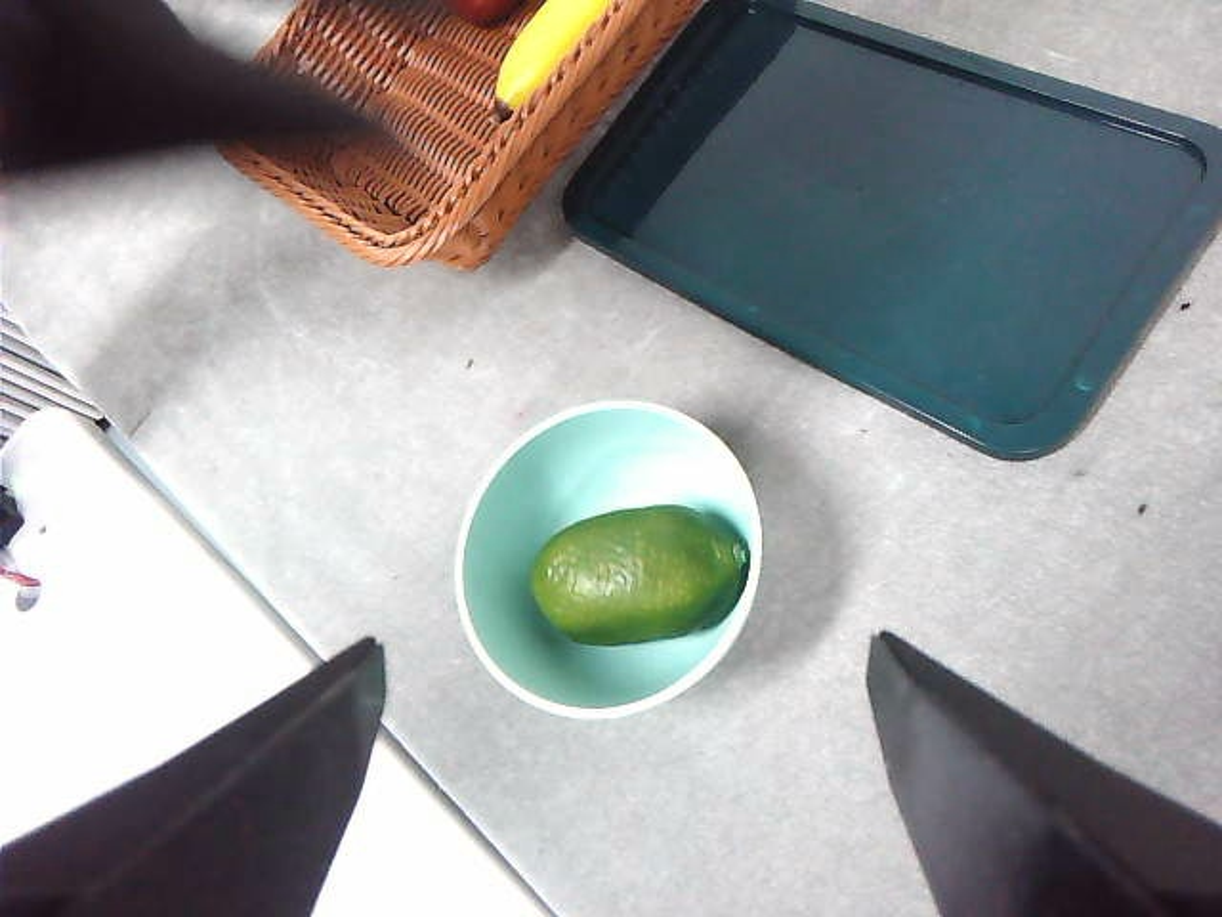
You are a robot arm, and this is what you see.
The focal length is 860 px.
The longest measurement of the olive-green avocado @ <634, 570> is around 84 millimeters.
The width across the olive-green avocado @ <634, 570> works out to 50 millimeters.
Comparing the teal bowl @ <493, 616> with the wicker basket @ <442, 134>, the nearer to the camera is the teal bowl.
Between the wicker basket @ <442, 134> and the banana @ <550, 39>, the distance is 98 millimeters.
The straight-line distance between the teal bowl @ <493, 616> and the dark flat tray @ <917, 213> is 250 millimeters.
